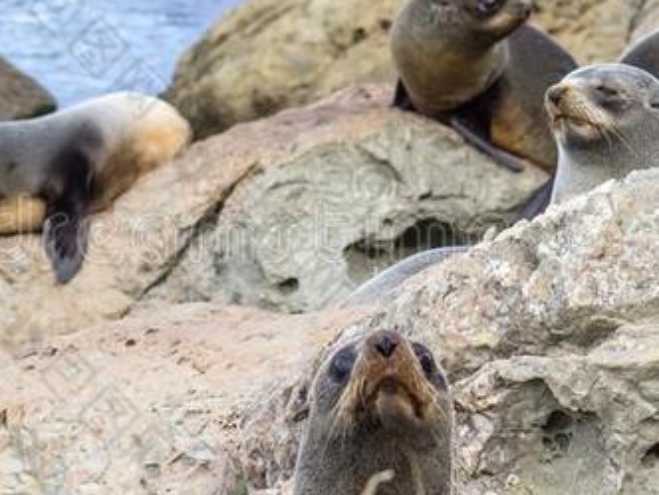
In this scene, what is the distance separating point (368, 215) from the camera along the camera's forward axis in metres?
15.8

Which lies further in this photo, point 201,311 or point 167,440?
point 201,311

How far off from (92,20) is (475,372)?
874 inches

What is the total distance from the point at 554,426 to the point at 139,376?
2.74m

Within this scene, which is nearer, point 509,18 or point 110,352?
point 110,352

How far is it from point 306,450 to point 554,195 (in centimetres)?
497

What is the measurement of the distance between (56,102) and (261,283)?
1023 centimetres

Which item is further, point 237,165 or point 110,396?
point 237,165

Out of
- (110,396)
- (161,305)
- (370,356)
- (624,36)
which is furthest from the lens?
(624,36)

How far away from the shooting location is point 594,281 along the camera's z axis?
337 inches

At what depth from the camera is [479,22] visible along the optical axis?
1690 centimetres

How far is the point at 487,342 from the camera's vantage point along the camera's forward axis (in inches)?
343

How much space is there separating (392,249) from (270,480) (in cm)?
680

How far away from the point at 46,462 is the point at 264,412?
3.34ft

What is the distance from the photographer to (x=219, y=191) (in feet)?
53.0

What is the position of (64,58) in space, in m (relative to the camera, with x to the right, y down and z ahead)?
(-1.94, -1.38, 28.80)

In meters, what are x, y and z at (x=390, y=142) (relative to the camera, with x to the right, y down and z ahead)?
(0.25, -0.44, 16.35)

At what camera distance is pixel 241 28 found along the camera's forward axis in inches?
867

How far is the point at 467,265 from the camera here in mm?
8922

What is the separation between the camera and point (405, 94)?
56.8ft

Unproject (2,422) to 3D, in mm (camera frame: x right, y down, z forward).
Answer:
(-881, 471, 10616)

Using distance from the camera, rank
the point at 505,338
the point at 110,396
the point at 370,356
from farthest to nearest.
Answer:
the point at 110,396 → the point at 505,338 → the point at 370,356

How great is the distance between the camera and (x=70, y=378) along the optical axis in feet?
35.9
